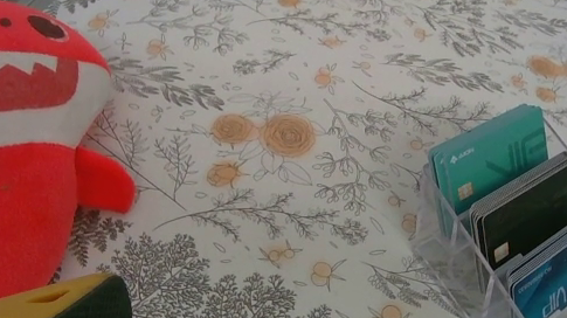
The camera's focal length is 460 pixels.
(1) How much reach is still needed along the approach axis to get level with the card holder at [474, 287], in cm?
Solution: 12.2
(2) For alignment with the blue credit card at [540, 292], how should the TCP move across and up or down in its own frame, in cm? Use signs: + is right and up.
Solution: 10.5, -11.7
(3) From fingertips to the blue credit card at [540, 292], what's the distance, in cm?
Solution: 19.6
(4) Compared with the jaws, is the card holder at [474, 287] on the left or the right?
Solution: right
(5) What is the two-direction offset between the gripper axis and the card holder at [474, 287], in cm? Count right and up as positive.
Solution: 7.1, -12.0
